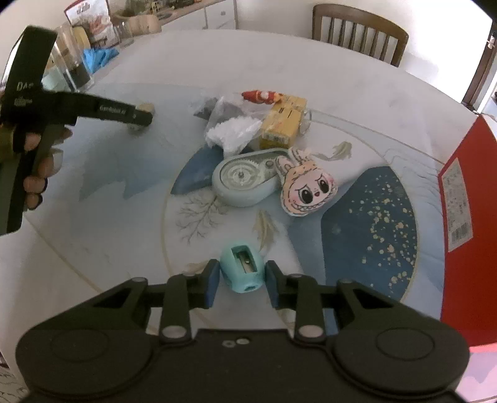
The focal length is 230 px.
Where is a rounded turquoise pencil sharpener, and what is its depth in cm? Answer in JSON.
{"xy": [243, 270], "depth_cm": 13.4}
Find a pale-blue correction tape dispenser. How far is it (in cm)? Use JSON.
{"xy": [244, 180], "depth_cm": 19.8}
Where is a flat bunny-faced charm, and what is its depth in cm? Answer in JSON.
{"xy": [307, 186], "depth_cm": 17.7}
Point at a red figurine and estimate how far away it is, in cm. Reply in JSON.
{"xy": [261, 96], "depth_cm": 22.2}
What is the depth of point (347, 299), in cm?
7.4
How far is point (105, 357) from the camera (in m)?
0.04
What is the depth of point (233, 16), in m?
0.86
